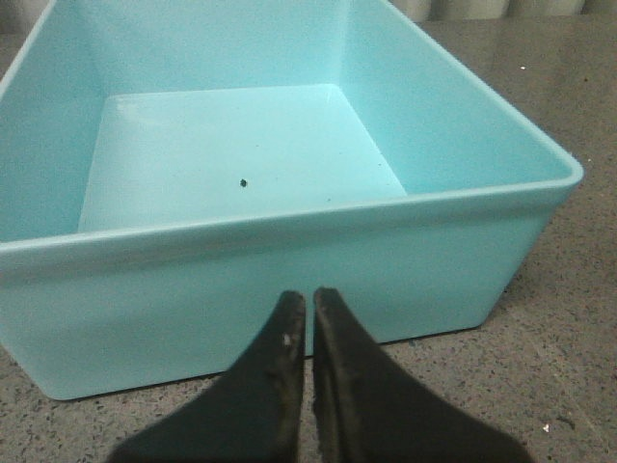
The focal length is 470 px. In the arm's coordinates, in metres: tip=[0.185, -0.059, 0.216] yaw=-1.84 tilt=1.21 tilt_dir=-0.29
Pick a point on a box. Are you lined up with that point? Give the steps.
Box: pixel (208, 156)
Going straight down, the gripper lands: below the image
Error right in the image ≈ -0.065 m
Error up in the image ≈ 0.229 m
Image right, in the arm's axes = (cos(yaw), sin(yaw)) = (cos(-1.84), sin(-1.84)) = (-0.266, -0.964)
Image up, in the arm's axes = (-sin(yaw), cos(yaw)) = (0.964, -0.266)
Move = error right × image right + error up × image up = -0.065 × (-0.266, -0.964) + 0.229 × (0.964, -0.266) = (0.238, 0.002) m
Target = tip + move = (0.185, -0.059) + (0.238, 0.002) = (0.423, -0.057) m
Length of the move = √(0.238² + 0.002²) = 0.238 m
Lined up (within 0.02 m)? 0.238 ≥ 0.02, so no
